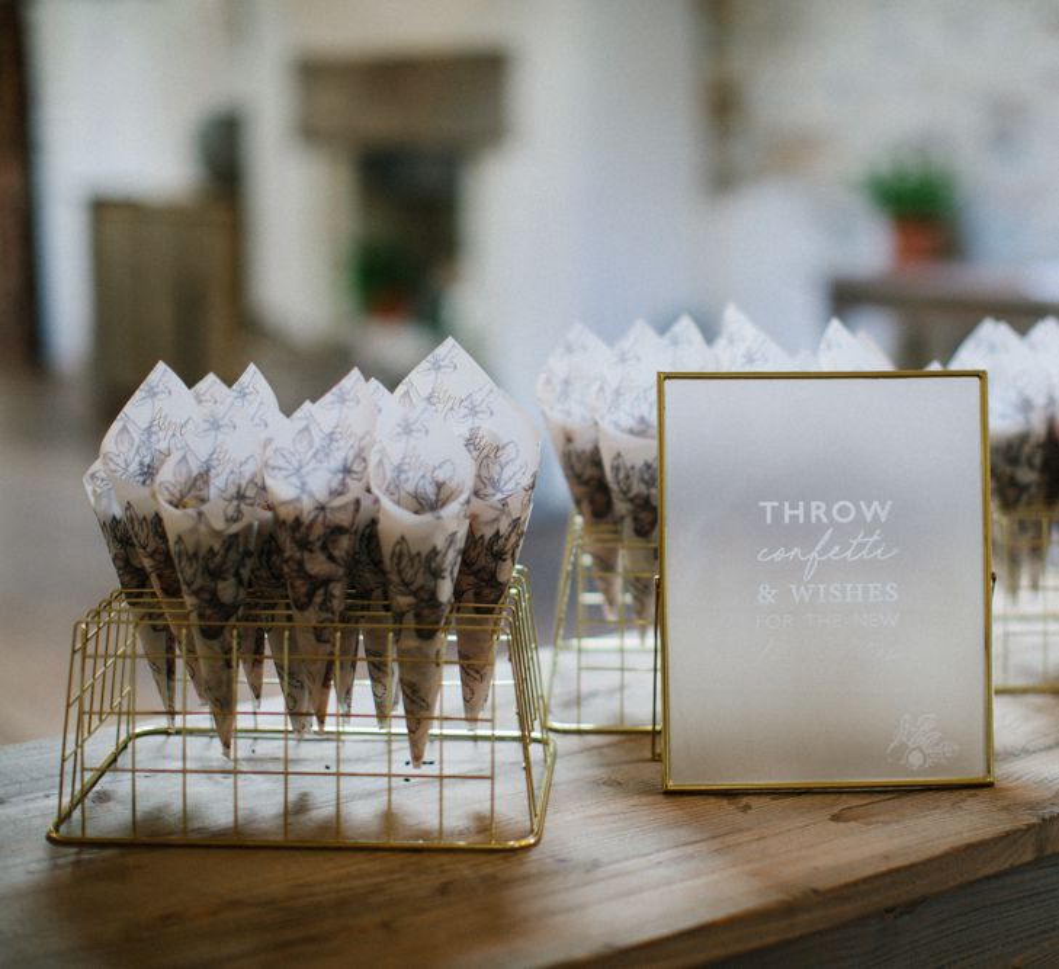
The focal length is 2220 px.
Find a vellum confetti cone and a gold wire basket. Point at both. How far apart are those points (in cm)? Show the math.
Vellum confetti cone: at (488, 497), depth ≈ 126.1 cm
Gold wire basket: at (297, 769), depth ≈ 134.8 cm
Offset across the image ≈ 20.3 cm
Depth offset = 134.8 − 126.1 = 8.7 cm
Straight-line distance = √(offset across the image² + depth offset²) = √(20.3² + 8.7²) = 22.1 cm
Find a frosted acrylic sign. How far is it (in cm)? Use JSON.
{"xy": [825, 581], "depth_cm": 129.2}
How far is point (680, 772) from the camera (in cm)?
130.2
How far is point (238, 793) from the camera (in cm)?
130.9
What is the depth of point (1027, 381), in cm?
145.8
